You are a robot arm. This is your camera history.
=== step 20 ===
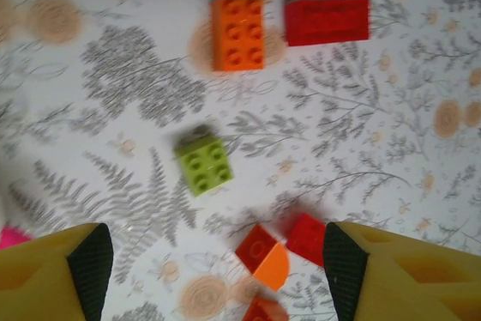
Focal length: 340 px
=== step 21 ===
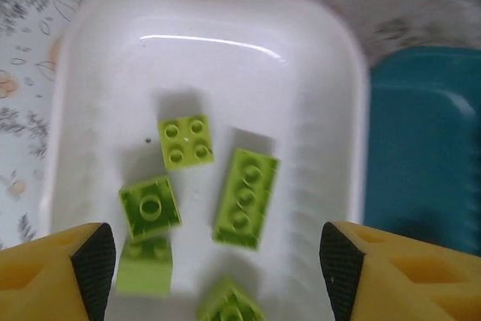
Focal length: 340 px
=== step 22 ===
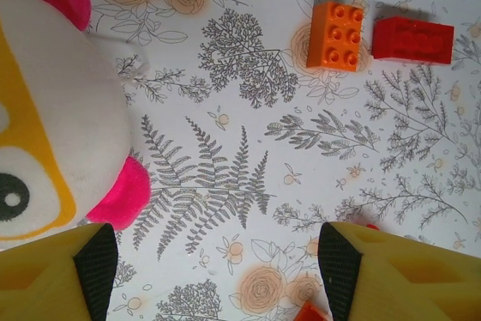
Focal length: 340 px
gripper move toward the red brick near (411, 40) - Right by 156 mm, up by 11 mm, forward by 193 mm.
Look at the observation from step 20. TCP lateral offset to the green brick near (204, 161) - Left by 7 mm.
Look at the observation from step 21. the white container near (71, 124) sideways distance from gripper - Left by 74 mm.
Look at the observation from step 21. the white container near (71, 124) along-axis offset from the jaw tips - 82 mm.
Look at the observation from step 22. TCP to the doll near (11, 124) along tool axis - 44 mm.
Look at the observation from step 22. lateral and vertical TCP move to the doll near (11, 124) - Left by 79 mm, up by 13 mm.
